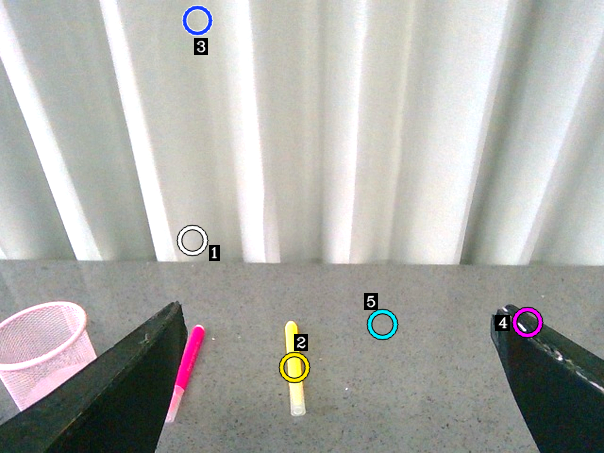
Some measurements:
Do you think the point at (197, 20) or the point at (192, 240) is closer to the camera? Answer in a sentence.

Of the point at (197, 20) and the point at (192, 240), the camera is closer to the point at (197, 20).

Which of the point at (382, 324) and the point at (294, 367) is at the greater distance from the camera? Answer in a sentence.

Measured from the camera, the farther of the point at (382, 324) and the point at (294, 367) is the point at (382, 324).

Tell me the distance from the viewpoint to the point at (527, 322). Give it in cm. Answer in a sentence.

The point at (527, 322) lies at roughly 8.8 centimetres from the camera.

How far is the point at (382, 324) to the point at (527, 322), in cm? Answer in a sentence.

The point at (527, 322) lies at a distance from the point at (382, 324) of about 44.1 centimetres.

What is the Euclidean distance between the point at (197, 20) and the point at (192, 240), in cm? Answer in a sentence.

In the real scene, the point at (197, 20) and the point at (192, 240) are separated by 34.1 centimetres, point to point.

